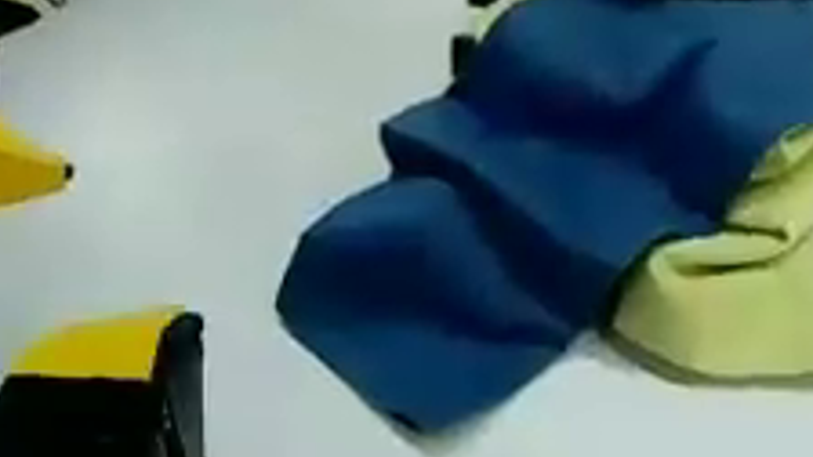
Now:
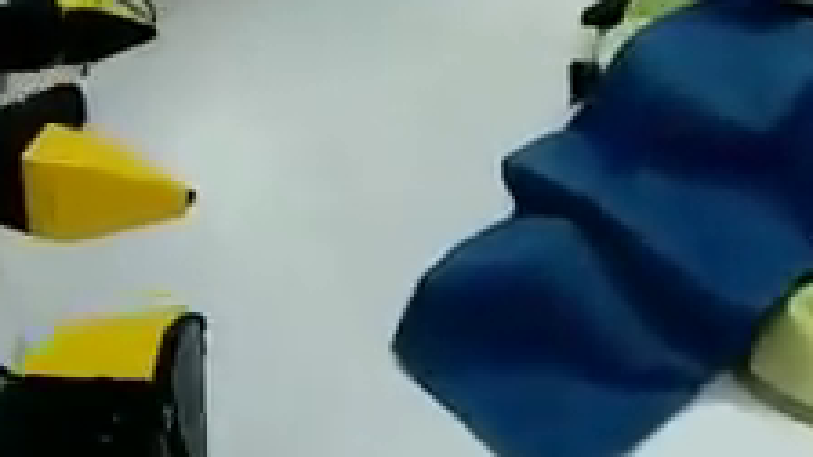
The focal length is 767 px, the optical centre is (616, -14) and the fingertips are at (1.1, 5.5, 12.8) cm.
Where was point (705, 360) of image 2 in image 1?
[572, 317]
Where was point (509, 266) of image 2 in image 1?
[387, 226]
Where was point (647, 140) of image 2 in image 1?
[521, 109]
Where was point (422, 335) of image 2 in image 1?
[302, 292]
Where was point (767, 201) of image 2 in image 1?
[634, 167]
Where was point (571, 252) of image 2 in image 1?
[446, 212]
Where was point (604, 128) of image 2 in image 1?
[480, 97]
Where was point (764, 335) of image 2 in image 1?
[626, 293]
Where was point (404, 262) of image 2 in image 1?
[285, 226]
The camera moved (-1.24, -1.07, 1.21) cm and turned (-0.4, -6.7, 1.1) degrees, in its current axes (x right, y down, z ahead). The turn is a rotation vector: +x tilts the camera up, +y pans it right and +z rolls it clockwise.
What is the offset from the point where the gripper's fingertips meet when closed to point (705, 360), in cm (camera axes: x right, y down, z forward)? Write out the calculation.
Same point in image 1: (572, 317)
Lens distortion: too large to triangulate
Estimated depth ~ 20.7 cm
Right of the camera ~ 2.6 cm
Down from the camera ~ 11.1 cm
Offset = (right, down, depth) - fingertips = (2.6, 11.1, 20.7) - (1.1, 5.5, 12.8) = (1.5, 5.6, 7.9) cm
Between the fingers? no
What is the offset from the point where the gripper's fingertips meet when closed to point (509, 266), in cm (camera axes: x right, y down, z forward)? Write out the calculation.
Same point in image 1: (387, 226)
Lens distortion: large, but it mostly cancels out here
Without the rotation = (387, 226) rotated by (0.4, 6.7, -1.1) degrees = (487, 217)
Disparity in y = 217 - 266 = -49 px
Pixels from centre = 217 - (-14) = 231 px
Depth = (focal length * move down - pixels from centre * move ahead) / disparity = (767 * (-1.07) - 231 * 1.21) / (-49) = (-820.69 - 279.51) / (-49) = -1100.2 / (-49) = 22.5 cm
Right of the camera ~ -3.3 cm
Down from the camera ~ 8.7 cm
Offset = (right, down, depth) - fingertips = (-3.3, 8.7, 22.5) - (1.1, 5.5, 12.8) = (-4.4, 3.2, 9.7) cm
Between the fingers? no
